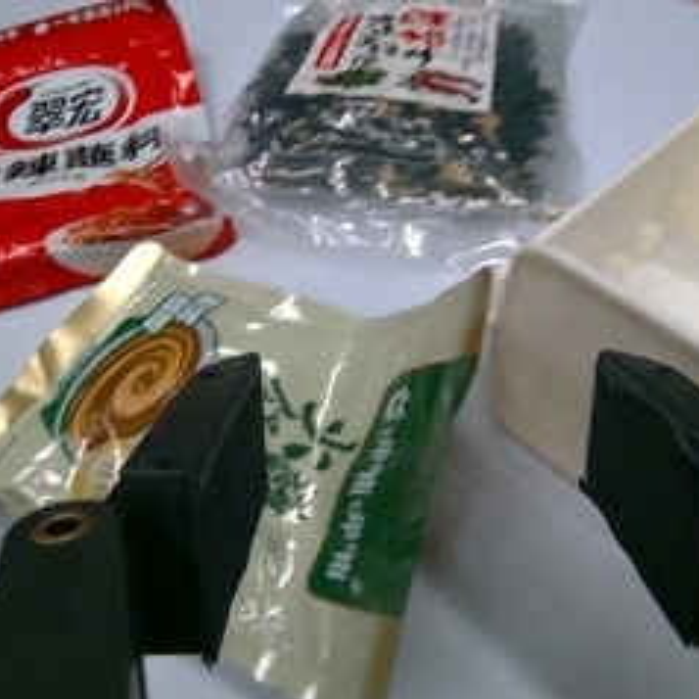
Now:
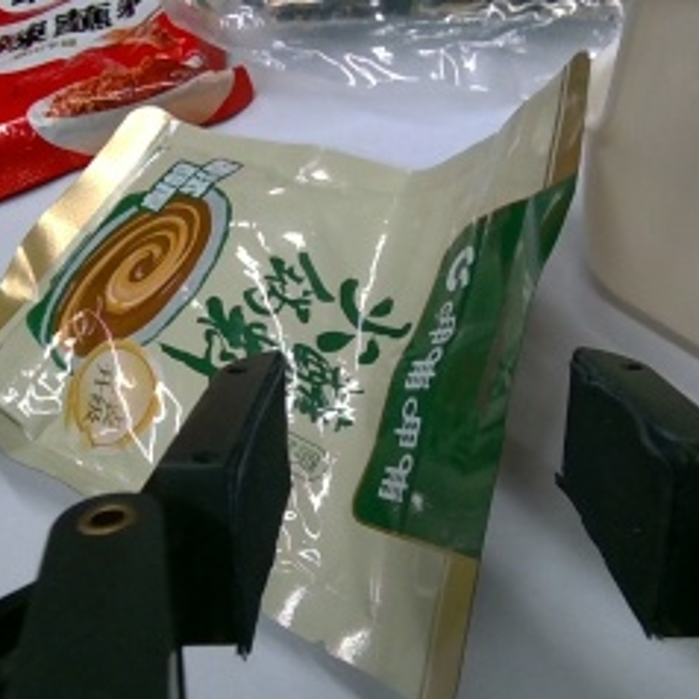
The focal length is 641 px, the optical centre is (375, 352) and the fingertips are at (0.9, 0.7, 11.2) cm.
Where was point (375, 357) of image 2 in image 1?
[328, 466]
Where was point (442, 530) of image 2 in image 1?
[375, 602]
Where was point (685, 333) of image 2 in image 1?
[558, 466]
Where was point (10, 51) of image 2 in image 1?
[24, 177]
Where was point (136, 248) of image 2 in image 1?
[138, 364]
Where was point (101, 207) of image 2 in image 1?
[106, 324]
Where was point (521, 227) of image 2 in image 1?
[441, 382]
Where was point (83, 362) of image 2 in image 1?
[90, 456]
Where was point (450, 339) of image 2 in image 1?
[388, 458]
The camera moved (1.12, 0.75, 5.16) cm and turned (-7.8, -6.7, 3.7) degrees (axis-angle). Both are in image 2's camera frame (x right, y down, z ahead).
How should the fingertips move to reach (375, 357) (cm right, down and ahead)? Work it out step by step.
Match in image 1: (328, 466)
Lens distortion: small
Without the rotation = (328, 466) rotated by (7.8, 6.7, -3.7) degrees = (408, 378)
Parallax in x = 408 − 375 = 33 px
Pixels from centre = 408 − 375 = 33 px
Depth = (focal length × move right − pixels from centre × move ahead) ÷ parallax = (641 × 1.12 − 33 × 5.16) ÷ 33 = (717.92 − 170.28) ÷ 33 = 547.64 ÷ 33 = 16.6 cm
Right of the camera = (x − centre x) × depth ÷ focal length = (375 − 375) × 16.6 ÷ 641 = 0.0 cm
Down from the camera = (y − centre y) × depth ÷ focal length = (357 − 352) × 16.6 ÷ 641 = 0.1 cm
Offset = (right, down, depth) − fingertips = (0.0, 0.1, 16.6) − (0.9, 0.7, 11.2) = (-0.9, -0.6, 5.4) cm
Between the fingers? no
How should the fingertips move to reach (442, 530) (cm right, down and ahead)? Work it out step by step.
Match in image 1: (375, 602)
Lens distortion: small
Without the rotation = (375, 602) rotated by (7.8, 6.7, -3.7) degrees = (462, 505)
Parallax in y = 505 − 530 = -25 px
Pixels from centre = 505 − 352 = 153 px
Depth = (focal length × move down − pixels from centre × move ahead) ÷ parallax = (641 × 0.75 − 153 × 5.16) ÷ (-25) = (480.75 − 789.48) ÷ (-25) = -308.73 ÷ (-25) = 12.3 cm
Right of the camera = (x − centre x) × depth ÷ focal length = (442 − 375) × 12.3 ÷ 641 = 1.3 cm
Down from the camera = (y − centre y) × depth ÷ focal length = (530 − 352) × 12.3 ÷ 641 = 3.4 cm
Offset = (right, down, depth) − fingertips = (1.3, 3.4, 12.3) − (0.9, 0.7, 11.2) = (0.4, 2.7, 1.1) cm
Between the fingers? no
